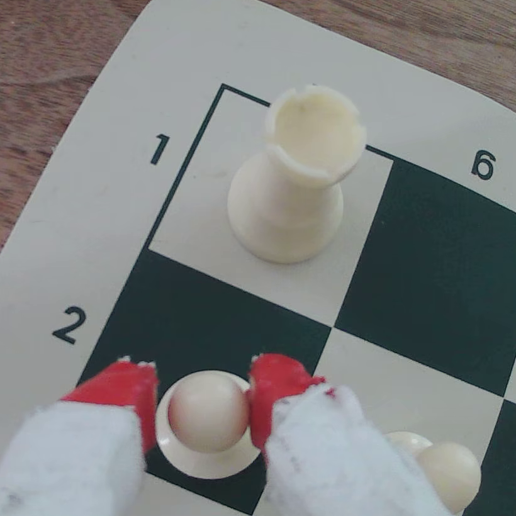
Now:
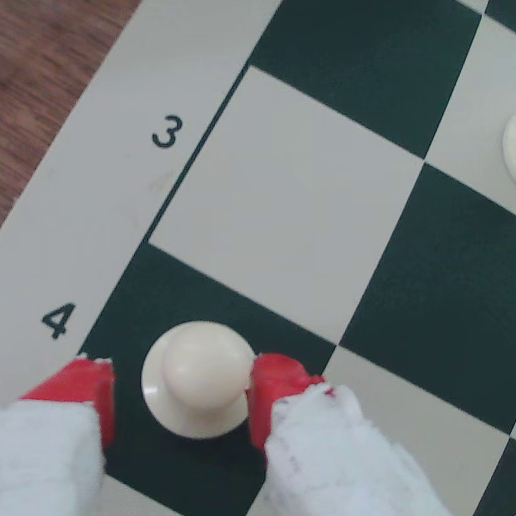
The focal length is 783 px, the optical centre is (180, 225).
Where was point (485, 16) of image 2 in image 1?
[334, 330]
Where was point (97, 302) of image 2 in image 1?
out of view
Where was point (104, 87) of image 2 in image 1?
out of view
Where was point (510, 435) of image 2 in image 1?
out of view
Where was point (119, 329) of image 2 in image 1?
out of view
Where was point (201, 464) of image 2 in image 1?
out of view
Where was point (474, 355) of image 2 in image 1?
out of view
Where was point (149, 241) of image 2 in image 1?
out of view
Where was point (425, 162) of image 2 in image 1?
out of view
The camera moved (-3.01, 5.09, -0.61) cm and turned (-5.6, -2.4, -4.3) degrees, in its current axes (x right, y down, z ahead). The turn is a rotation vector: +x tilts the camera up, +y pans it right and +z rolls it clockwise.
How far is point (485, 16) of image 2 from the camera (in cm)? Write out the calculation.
In image 1: (334, 330)
Lens distortion: too large to triangulate
Depth ≈ 14.4 cm
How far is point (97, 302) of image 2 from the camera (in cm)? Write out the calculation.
In image 1: out of view, so can't triangulate
Depth ≈ 12.9 cm
